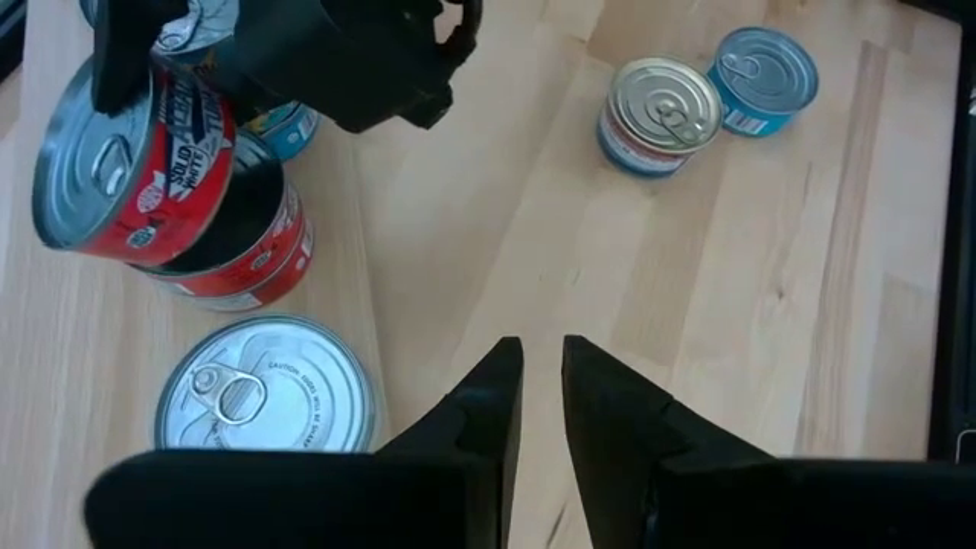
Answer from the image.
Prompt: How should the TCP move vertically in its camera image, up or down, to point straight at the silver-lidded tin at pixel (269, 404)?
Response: down

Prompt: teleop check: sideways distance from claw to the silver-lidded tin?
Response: left 10.6 cm

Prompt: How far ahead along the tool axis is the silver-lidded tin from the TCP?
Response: 8.3 cm

